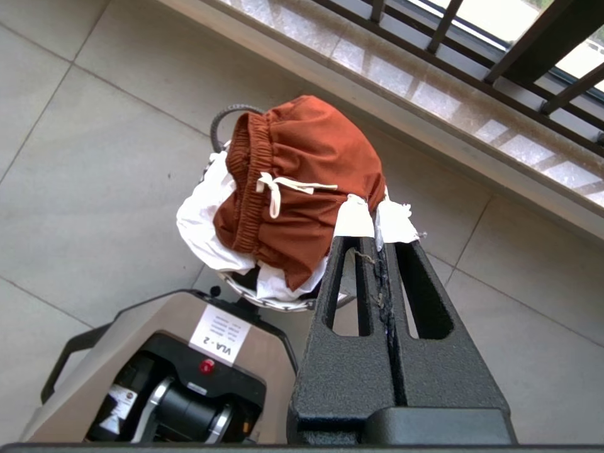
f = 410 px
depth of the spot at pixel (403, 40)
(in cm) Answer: 80.8 cm or so.
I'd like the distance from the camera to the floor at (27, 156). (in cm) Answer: I'd say 122.9 cm.
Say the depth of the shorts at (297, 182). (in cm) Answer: Approximately 66.9 cm.
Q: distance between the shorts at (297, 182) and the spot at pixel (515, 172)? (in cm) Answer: About 56.7 cm apart.
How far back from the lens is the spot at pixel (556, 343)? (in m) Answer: 1.070 m or so.
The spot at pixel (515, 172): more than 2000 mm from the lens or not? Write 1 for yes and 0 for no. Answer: 0
